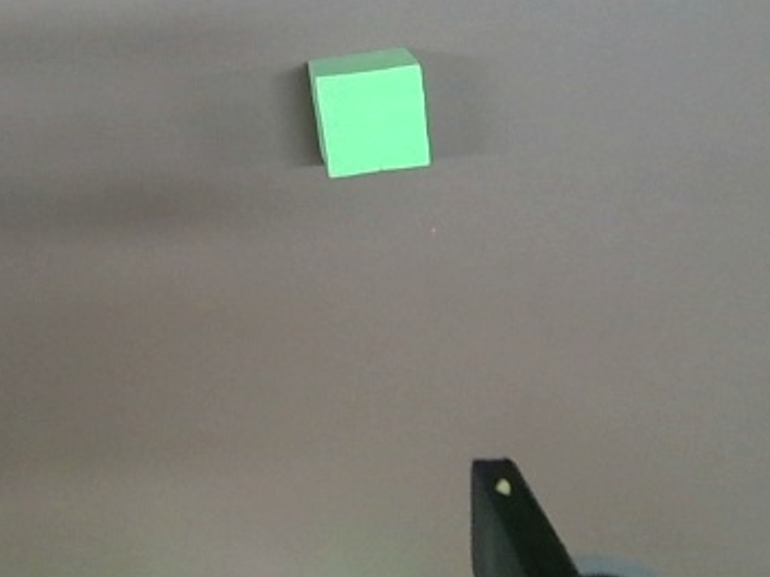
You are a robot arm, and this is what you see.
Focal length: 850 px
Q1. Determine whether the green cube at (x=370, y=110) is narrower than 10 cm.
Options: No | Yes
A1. Yes

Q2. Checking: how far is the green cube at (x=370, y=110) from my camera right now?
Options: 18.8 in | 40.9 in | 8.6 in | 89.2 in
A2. 18.8 in

